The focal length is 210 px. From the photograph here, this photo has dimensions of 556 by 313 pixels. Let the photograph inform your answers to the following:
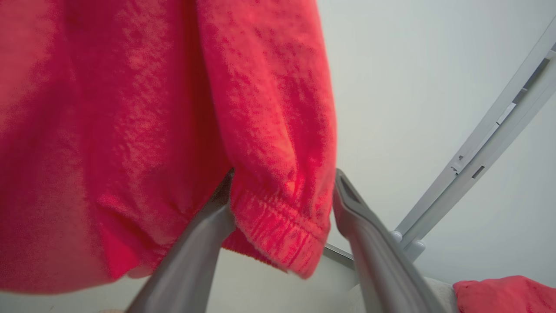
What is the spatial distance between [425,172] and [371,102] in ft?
0.713

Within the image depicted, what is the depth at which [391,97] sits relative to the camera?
472 mm

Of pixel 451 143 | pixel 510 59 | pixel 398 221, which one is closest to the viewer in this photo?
pixel 510 59

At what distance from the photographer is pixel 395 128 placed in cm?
49.3

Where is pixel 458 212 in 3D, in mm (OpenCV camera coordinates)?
(449, 139, 515)

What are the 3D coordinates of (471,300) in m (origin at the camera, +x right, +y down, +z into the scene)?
(0.257, 0.192, 0.268)

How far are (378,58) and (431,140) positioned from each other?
22.2 cm

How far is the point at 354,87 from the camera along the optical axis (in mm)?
486

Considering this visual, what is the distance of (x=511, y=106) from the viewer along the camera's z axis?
16.20 inches

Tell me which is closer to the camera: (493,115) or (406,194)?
(493,115)

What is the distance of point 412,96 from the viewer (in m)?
0.459

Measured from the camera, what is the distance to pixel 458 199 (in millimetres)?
507

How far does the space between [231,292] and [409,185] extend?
0.522 metres

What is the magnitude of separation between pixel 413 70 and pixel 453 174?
0.871 ft

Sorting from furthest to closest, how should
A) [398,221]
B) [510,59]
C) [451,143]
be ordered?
[398,221], [451,143], [510,59]

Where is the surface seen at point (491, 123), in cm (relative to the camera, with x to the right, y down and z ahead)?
(45.5, -6.9, 43.6)

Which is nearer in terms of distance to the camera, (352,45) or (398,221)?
(352,45)

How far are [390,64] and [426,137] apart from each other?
0.609 feet

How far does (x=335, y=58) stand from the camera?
0.471 meters

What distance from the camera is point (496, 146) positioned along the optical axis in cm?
44.7

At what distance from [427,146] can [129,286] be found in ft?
2.536

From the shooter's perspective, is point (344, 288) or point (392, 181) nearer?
point (392, 181)

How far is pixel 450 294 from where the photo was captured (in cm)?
30.9
